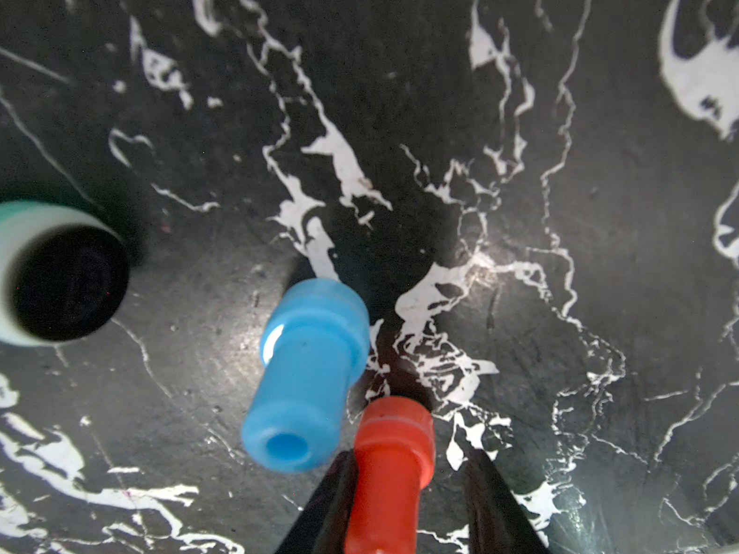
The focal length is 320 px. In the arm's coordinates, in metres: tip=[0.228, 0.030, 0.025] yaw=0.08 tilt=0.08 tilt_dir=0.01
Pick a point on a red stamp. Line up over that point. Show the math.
Red stamp: pixel (391, 468)
Spot straight below the gripper: (416, 465)
Error right in the image: about -0.008 m
Error up in the image: about 0.013 m
Image right, in the arm's axes = (cos(yaw), sin(yaw)) = (cos(0.08), sin(0.08)) = (0.997, 0.080)
Image up, in the arm's axes = (-sin(yaw), cos(yaw)) = (-0.080, 0.997)
Move = error right * image right + error up * image up = -0.008 * (0.997, 0.080) + 0.013 * (-0.080, 0.997) = (-0.009, 0.012) m
New position = tip + move = (0.228, 0.030) + (-0.009, 0.012) = (0.219, 0.042) m
Length of the move = sqrt((-0.009)^2 + 0.012^2) = 0.015 m
Lined up before the move (within 0.02 m)? 0.015 < 0.02, so yes
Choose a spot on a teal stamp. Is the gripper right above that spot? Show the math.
Teal stamp: pixel (49, 273)
Spot straight below the gripper: (416, 465)
Error right in the image: about -0.070 m
Error up in the image: about 0.063 m
Image right, in the arm's axes = (cos(yaw), sin(yaw)) = (cos(0.08), sin(0.08)) = (0.997, 0.080)
Image up, in the arm's axes = (-sin(yaw), cos(yaw)) = (-0.080, 0.997)
Move = error right * image right + error up * image up = -0.070 * (0.997, 0.080) + 0.063 * (-0.080, 0.997) = (-0.075, 0.057) m
New position = tip + move = (0.228, 0.030) + (-0.075, 0.057) = (0.153, 0.087) m
Length of the move = sqrt((-0.075)^2 + 0.057^2) = 0.094 m
Lined up (within 0.02 m)? 0.094 >= 0.02, so no
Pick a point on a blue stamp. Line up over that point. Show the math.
Blue stamp: pixel (308, 377)
Spot straight below the gripper: (416, 465)
Error right in the image: about -0.022 m
Error up in the image: about 0.046 m
Image right, in the arm's axes = (cos(yaw), sin(yaw)) = (cos(0.08), sin(0.08)) = (0.997, 0.080)
Image up, in the arm's axes = (-sin(yaw), cos(yaw)) = (-0.080, 0.997)
Move = error right * image right + error up * image up = -0.022 * (0.997, 0.080) + 0.046 * (-0.080, 0.997) = (-0.026, 0.044) m
New position = tip + move = (0.228, 0.030) + (-0.026, 0.044) = (0.202, 0.074) m
Length of the move = sqrt((-0.026)^2 + 0.044^2) = 0.051 m
Lined up before the move (within 0.02 m)? 0.051 >= 0.02, so no
